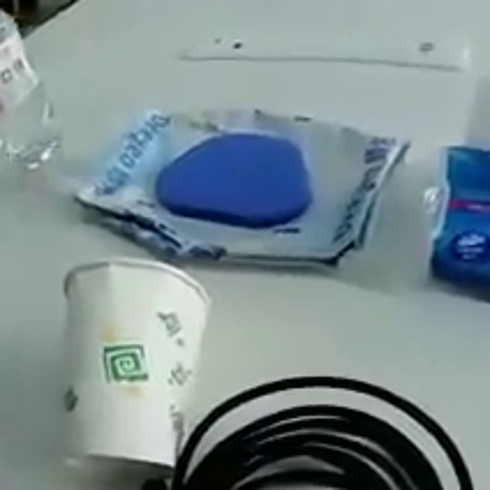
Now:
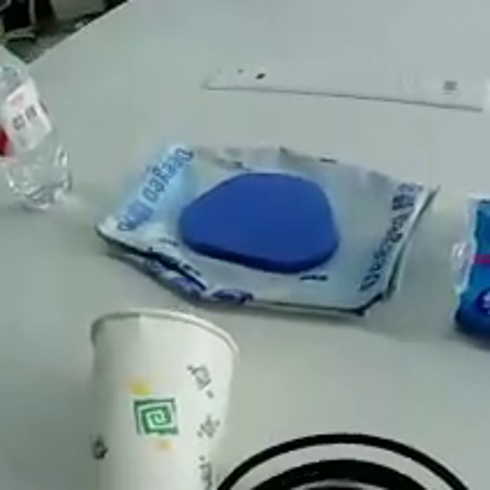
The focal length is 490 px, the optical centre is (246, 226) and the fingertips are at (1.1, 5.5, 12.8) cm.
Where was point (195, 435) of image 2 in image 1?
[165, 383]
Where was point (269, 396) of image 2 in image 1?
[242, 347]
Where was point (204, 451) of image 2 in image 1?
[175, 400]
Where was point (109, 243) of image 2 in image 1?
[87, 209]
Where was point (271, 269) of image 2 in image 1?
[245, 224]
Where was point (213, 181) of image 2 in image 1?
[189, 144]
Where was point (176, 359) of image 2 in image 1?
[146, 306]
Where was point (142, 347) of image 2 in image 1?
[111, 295]
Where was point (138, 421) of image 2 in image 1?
[107, 368]
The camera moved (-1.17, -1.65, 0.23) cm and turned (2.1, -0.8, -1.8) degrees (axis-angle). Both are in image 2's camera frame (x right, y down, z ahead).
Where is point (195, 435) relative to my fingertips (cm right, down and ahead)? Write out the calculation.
Match in image 1: (165, 383)
Lens distortion: too large to triangulate
Depth ≈ 18.7 cm
Right of the camera ≈ -2.1 cm
Down from the camera ≈ 8.6 cm
Offset = (right, down, depth) − fingertips = (-2.1, 8.6, 18.7) − (1.1, 5.5, 12.8) = (-3.2, 3.1, 5.9) cm
Between the fingers? no
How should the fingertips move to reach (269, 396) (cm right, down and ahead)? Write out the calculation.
Match in image 1: (242, 347)
Lens distortion: too large to triangulate
Depth ≈ 24.4 cm
Right of the camera ≈ 1.2 cm
Down from the camera ≈ 8.8 cm
Offset = (right, down, depth) − fingertips = (1.2, 8.8, 24.4) − (1.1, 5.5, 12.8) = (0.1, 3.3, 11.6) cm
Between the fingers? no
